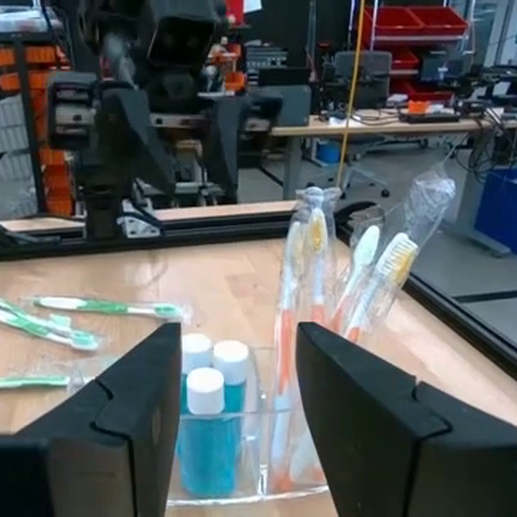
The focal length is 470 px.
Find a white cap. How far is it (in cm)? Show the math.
Position in the image: (206, 379)
Edges: (205, 368), (205, 414)
Size in the image = 414 - 368 = 46 px
True size ≈ 2.7 cm
Depth = focal length · true size / size in the image = 470 · 2.7 / 46 = 27.6 cm
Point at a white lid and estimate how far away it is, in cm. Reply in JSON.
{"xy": [196, 342], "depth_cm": 31.5}
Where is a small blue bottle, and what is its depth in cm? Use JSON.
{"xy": [208, 447], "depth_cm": 29.0}
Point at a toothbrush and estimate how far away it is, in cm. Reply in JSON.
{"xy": [394, 266], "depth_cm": 29.0}
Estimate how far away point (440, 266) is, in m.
2.616
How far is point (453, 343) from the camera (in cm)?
47.1
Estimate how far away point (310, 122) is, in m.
2.392
